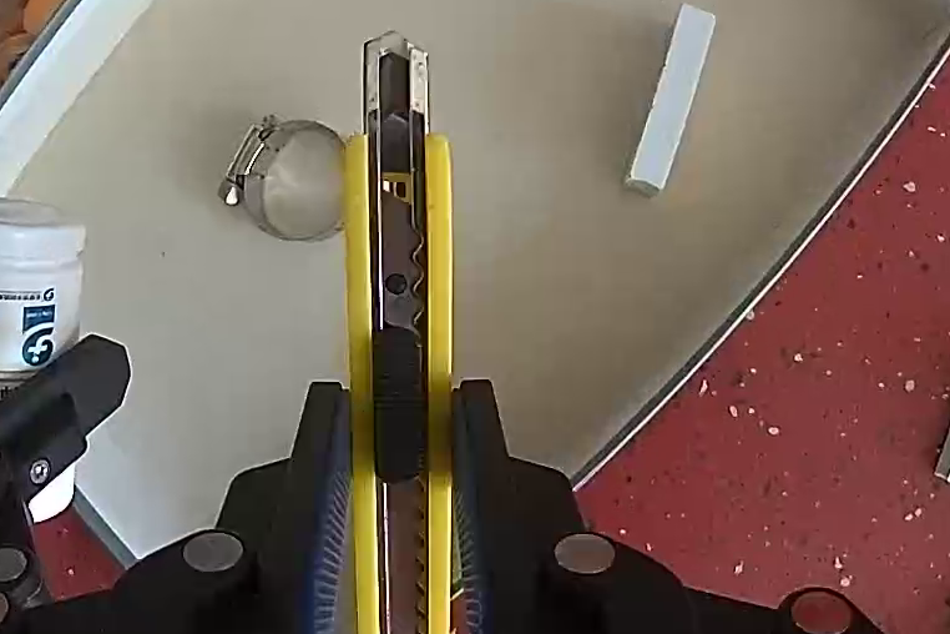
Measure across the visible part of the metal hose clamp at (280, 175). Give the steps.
True size ≈ 3.5 cm
Endpoints: (280, 238), (281, 120)
Size in the image = √((281 - 280)² + (238 - 120)²) = 118 px
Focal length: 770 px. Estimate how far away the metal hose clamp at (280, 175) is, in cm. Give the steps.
Distance from the camera = focal length · true size / size in the image = 770 · 3.5 / 118 = 22.8 cm
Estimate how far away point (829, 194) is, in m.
0.18
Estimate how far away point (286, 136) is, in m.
0.23
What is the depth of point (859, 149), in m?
0.18
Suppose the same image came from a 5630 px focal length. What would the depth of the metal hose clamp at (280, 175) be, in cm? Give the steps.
Distance from the camera = focal length · true size / size in the image = 5630 · 3.5 / 118 = 167.0 cm
